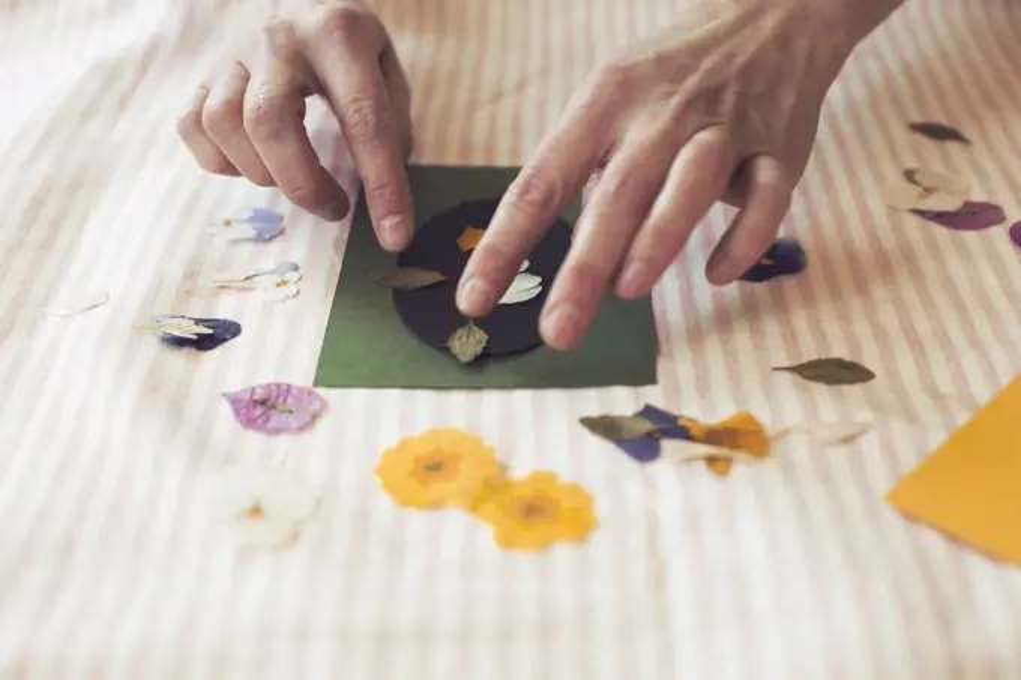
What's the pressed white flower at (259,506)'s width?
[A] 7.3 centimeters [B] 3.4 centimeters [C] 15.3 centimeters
[B]
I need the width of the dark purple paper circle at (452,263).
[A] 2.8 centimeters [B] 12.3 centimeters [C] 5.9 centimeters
[C]
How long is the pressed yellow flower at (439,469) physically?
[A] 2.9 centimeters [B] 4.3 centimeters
[B]
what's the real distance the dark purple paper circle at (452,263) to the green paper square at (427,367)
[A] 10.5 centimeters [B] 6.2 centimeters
[B]
